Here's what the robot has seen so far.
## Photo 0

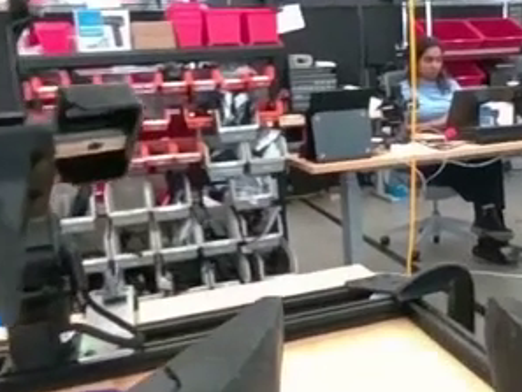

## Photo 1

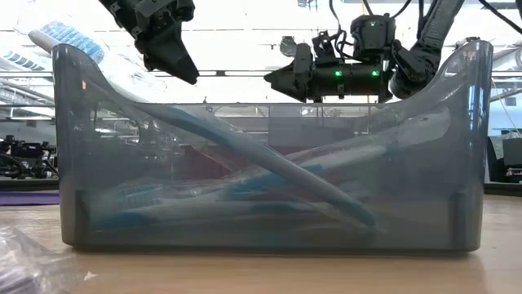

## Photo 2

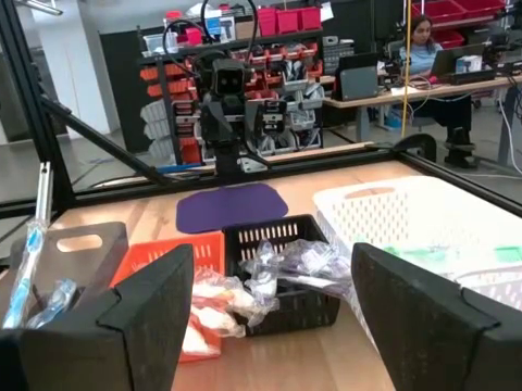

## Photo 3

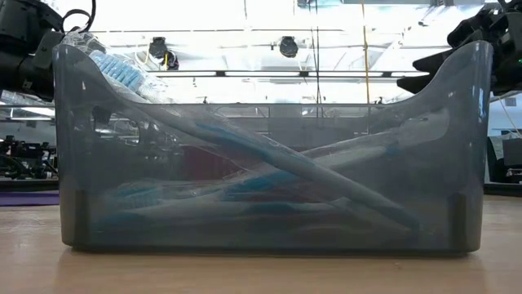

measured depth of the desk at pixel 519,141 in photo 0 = 2.38 m
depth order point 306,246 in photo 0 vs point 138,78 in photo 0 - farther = point 306,246 in photo 0
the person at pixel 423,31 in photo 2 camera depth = 3.07 m
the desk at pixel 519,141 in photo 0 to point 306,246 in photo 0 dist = 1.45 m
